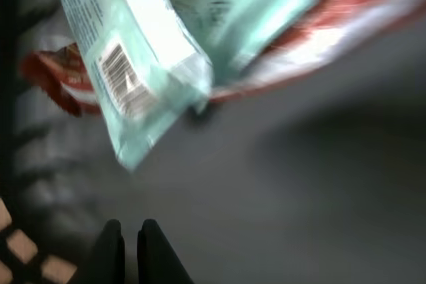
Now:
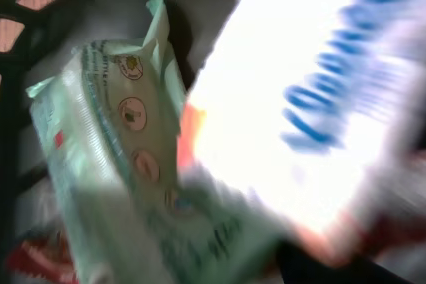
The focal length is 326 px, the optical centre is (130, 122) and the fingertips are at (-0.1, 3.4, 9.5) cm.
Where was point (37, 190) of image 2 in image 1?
[37, 29]
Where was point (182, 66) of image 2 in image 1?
out of view
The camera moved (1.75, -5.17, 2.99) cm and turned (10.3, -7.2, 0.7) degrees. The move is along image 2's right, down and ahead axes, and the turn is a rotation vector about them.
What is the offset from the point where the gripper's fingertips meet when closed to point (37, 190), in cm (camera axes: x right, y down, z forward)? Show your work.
Same point in image 1: (37, 29)
Lens distortion: small
With the camera's turn undone = (37, 29) rotated by (-10.3, 7.2, -0.7) degrees = (82, 92)
Parallax in y = 92 - 190 = -98 px
Pixels from centre = 92 - 122 = -30 px
Depth = (focal length * move down - pixels from centre * move ahead) / parallax = (326 * (-5.17) - (-30) * 2.99) / (-98) = (-1685.42 - (-89.7)) / (-98) = -1595.72 / (-98) = 16.3 cm
Right of the camera = (x - centre x) * depth / focal length = (37 - 130) * 16.3 / 326 = -4.7 cm
Down from the camera = (y - centre y) * depth / focal length = (190 - 122) * 16.3 / 326 = 3.4 cm
From the fingertips = (right, down, depth) - fingertips = (-4.7, 3.4, 16.3) - (-0.1, 3.4, 9.5) = (-4.6, 0.0, 6.8) cm
If I closed now, would that point be between the fingertips? no
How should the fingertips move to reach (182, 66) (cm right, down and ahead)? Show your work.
Same point in image 1: out of view, so can't triangulate
Depth: about 12.6 cm
Right of the camera = (x - centre x) * depth / focal length = (182 - 130) * 12.6 / 326 = 2.0 cm
Down from the camera = (y - centre y) * depth / focal length = (66 - 122) * 12.6 / 326 = -2.2 cm
From the fingertips = (right, down, depth) - fingertips = (2.0, -2.2, 12.6) - (-0.1, 3.4, 9.5) = (2.1, -5.6, 3.1) cm
If I closed now, would that point be between the fingertips? no
